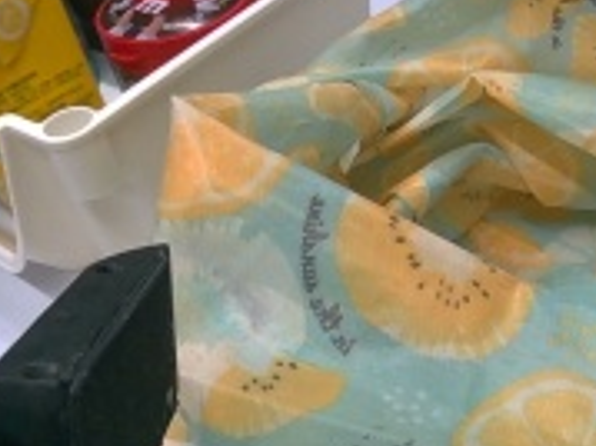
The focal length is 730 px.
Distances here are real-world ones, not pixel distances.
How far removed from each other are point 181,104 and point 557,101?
4.87 inches

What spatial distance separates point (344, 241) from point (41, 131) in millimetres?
117

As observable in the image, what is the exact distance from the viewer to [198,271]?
15.6cm

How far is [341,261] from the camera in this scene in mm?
157

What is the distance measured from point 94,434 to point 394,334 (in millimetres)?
93

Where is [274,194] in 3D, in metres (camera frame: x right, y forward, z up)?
(-0.005, 0.158, 0.006)

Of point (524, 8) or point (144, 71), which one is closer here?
point (524, 8)

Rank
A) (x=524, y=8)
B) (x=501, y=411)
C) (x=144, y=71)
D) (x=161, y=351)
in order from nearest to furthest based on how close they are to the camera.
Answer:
(x=161, y=351), (x=501, y=411), (x=524, y=8), (x=144, y=71)

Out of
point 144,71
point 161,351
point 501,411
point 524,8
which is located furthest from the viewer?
point 144,71

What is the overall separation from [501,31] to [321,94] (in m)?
0.076

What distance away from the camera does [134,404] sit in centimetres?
8.2

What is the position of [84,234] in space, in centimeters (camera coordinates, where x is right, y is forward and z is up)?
(-7.6, 26.3, -0.4)

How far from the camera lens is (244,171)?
0.519 ft

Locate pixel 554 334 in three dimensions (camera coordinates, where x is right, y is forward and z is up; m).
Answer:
(0.056, 0.153, -0.024)

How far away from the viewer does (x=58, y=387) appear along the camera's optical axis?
6.6 cm

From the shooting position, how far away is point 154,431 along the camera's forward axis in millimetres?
88

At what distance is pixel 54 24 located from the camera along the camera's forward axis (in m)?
0.264

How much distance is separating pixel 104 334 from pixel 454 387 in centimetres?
9.1

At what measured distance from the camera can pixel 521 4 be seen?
0.763ft

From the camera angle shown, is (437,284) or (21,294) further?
(21,294)

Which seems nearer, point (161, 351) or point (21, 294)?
point (161, 351)

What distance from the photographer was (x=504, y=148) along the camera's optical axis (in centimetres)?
24.0
